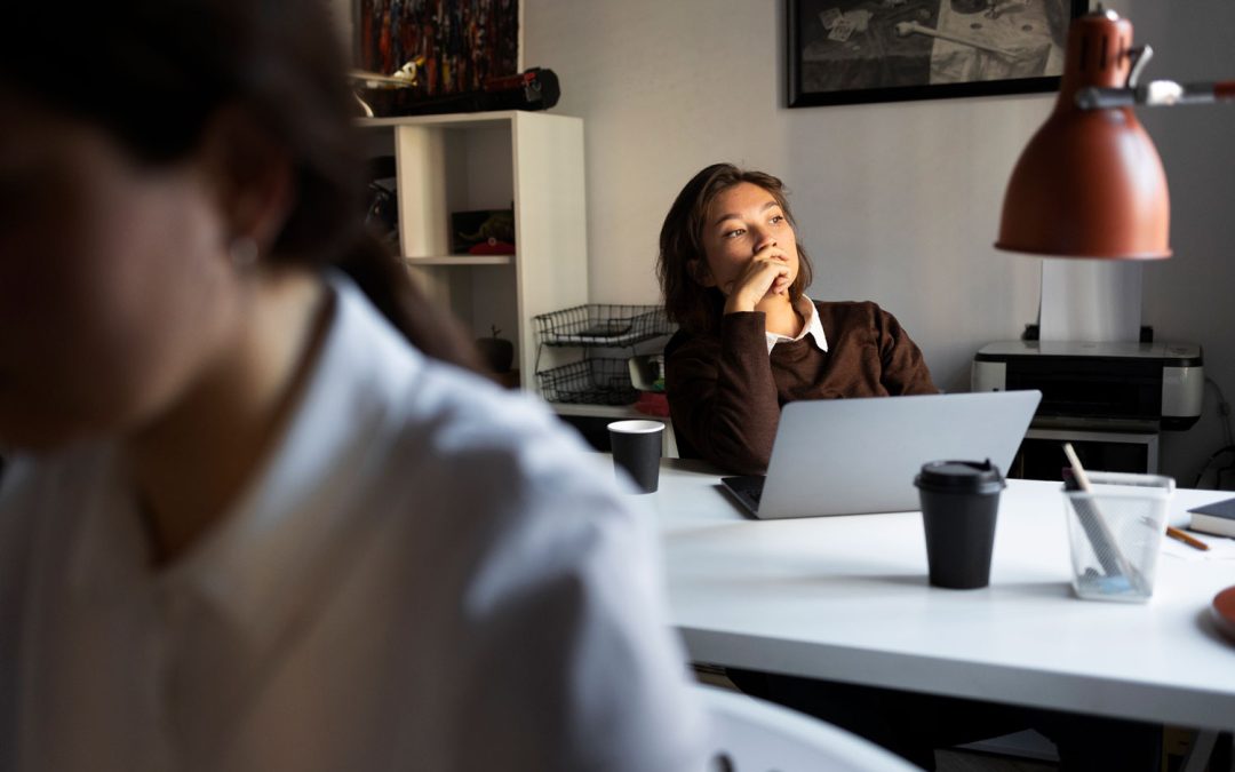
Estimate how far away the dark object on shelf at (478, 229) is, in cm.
357.2
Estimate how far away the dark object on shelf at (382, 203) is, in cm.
362.9
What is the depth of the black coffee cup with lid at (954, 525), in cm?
128.5
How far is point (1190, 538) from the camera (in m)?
1.452
